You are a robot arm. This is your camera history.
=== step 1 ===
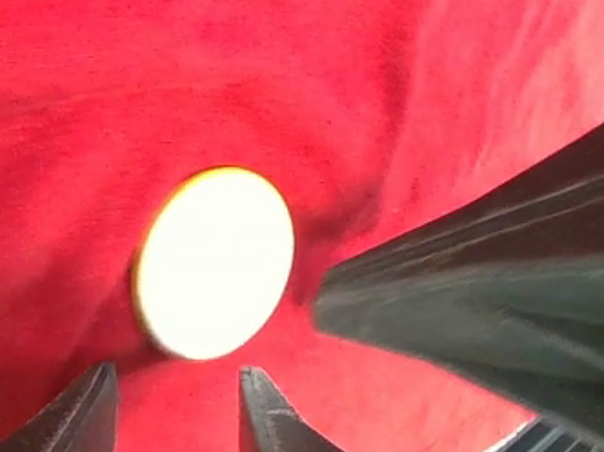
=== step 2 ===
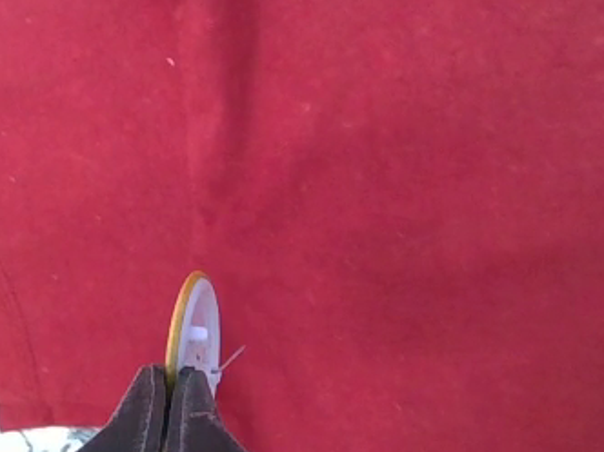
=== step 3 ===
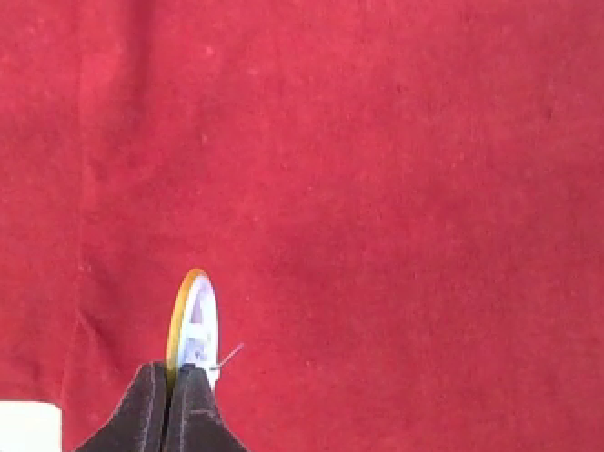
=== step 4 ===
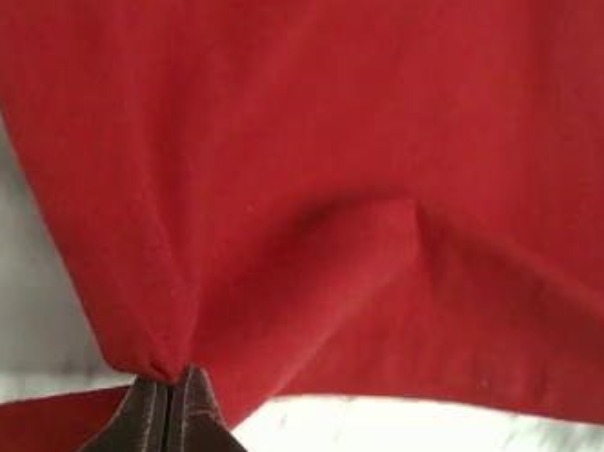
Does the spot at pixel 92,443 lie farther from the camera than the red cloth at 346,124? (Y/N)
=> N.
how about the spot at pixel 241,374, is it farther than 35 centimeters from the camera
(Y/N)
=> N.
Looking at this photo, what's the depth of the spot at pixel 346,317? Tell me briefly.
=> Roughly 28.1 centimeters from the viewpoint.
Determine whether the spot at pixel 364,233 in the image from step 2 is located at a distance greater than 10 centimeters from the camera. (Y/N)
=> Y.
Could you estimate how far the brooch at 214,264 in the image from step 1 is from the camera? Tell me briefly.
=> The camera is 15.7 centimeters from the brooch at 214,264 in the image from step 1.
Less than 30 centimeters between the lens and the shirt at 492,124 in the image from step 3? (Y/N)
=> Y.
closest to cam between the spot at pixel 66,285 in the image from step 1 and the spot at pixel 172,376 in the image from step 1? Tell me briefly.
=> The spot at pixel 66,285 in the image from step 1 is nearer the lens.
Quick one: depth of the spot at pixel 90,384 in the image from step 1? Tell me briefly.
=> Around 12.6 centimeters.
